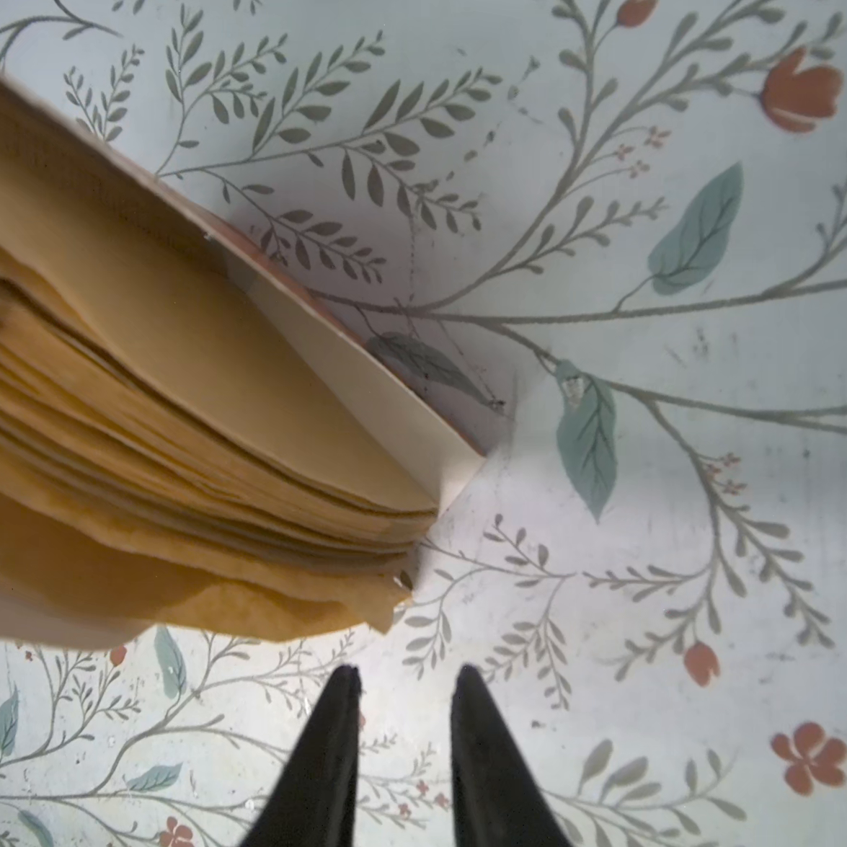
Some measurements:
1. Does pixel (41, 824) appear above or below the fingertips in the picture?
below
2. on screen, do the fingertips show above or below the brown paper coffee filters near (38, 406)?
below
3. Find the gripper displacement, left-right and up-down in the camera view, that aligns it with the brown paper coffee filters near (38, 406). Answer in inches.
left: 2.1 inches, up: 2.2 inches
